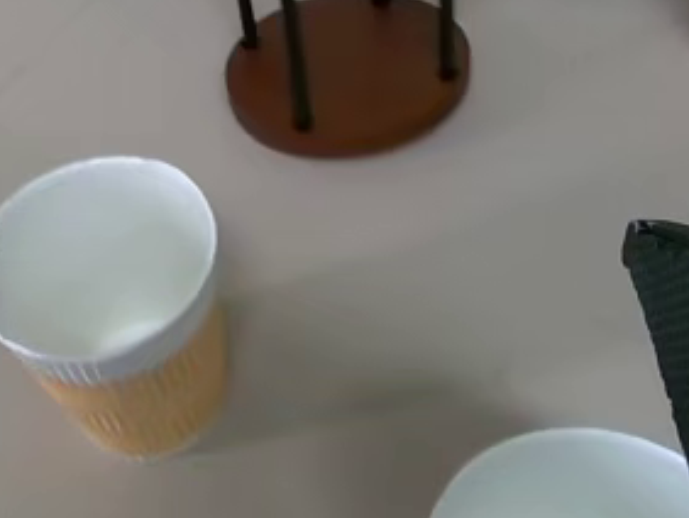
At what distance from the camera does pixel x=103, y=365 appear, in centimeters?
25.7 centimeters
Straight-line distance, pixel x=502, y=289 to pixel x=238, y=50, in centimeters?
16.6 centimeters
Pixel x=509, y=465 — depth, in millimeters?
239 millimeters
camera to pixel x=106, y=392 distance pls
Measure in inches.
10.7 inches
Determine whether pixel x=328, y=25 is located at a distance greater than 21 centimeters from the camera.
yes
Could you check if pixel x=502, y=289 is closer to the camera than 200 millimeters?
no
